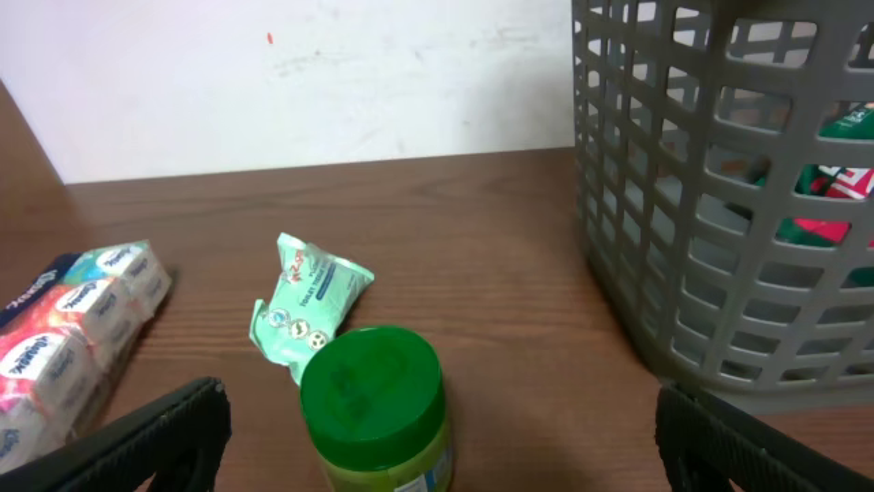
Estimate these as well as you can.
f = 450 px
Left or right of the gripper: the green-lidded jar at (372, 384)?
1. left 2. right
1.
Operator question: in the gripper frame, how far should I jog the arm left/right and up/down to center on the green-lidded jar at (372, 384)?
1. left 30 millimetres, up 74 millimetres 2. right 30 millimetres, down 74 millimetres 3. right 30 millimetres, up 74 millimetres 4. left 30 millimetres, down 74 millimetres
4.
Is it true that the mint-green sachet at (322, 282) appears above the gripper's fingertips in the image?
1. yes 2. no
1.
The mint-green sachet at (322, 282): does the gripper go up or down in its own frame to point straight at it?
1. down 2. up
1.
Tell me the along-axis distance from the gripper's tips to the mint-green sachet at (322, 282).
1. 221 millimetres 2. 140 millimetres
1.
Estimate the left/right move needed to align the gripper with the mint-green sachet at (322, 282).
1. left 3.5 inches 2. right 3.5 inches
1.
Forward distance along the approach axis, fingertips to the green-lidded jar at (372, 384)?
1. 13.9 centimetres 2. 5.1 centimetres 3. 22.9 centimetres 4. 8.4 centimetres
4.
